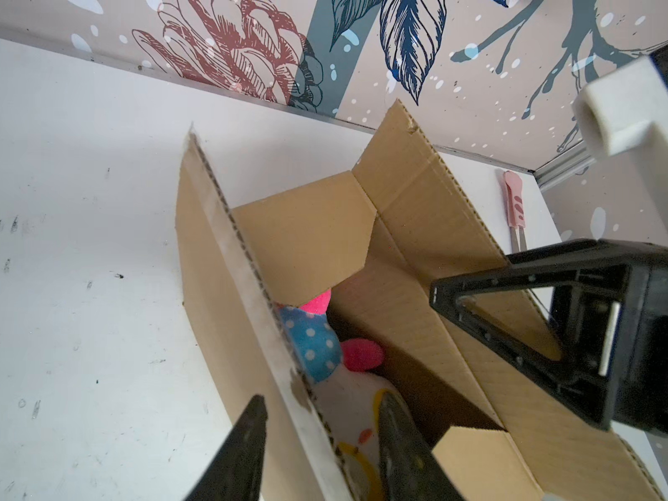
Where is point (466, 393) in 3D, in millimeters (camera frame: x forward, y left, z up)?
(202, -91, -92)

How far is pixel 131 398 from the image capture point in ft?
0.78

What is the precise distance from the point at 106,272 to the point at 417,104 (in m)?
0.52

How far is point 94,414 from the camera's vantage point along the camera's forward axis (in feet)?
0.74

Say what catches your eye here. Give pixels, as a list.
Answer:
- soft toy (313, 342)

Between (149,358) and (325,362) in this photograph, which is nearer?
(325,362)

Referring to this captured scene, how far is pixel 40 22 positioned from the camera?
0.32 meters

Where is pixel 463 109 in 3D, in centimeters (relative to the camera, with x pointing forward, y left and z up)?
(54.0, -24.3, 25.0)

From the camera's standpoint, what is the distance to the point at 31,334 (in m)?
0.22

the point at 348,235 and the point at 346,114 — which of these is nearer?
the point at 348,235

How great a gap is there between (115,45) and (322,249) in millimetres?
423

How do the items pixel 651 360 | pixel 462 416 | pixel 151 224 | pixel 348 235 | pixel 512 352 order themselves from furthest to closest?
pixel 151 224 > pixel 462 416 > pixel 348 235 > pixel 512 352 > pixel 651 360

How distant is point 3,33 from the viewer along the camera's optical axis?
1.003 feet

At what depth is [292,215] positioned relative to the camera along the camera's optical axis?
17.4 cm

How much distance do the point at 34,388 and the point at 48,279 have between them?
8.5 centimetres

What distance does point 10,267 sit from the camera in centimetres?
23.2

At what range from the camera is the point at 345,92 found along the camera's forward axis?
0.47m

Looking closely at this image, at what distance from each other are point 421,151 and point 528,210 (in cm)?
58.6
